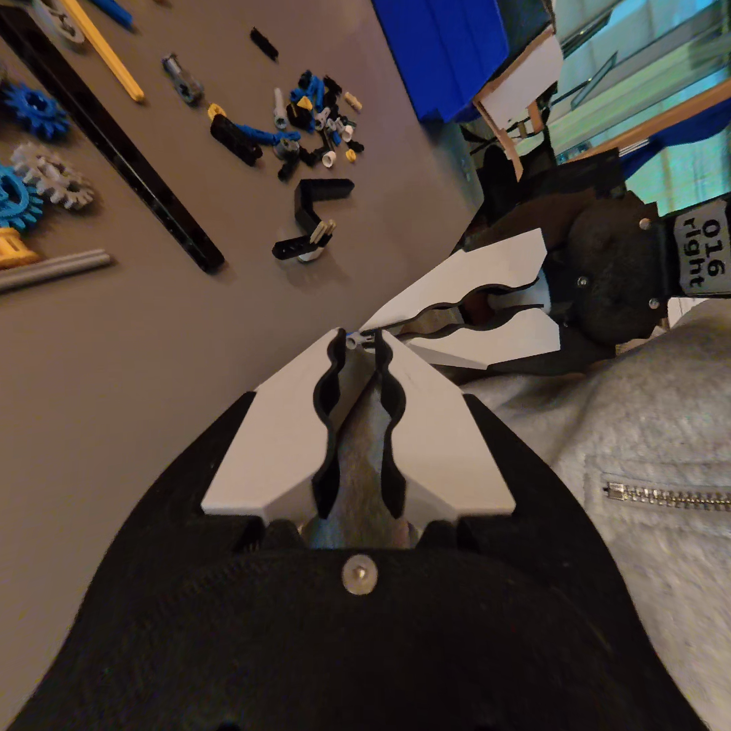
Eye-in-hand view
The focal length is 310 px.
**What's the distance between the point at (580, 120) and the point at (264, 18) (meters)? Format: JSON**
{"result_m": 6.917}

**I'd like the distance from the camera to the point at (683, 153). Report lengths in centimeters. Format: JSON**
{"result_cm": 404.6}

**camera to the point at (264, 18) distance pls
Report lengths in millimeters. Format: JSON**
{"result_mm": 187}

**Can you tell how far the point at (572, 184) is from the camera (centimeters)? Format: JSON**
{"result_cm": 195.6}

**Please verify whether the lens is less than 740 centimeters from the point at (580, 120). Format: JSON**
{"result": true}

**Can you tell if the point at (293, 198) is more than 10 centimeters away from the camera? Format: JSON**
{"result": true}

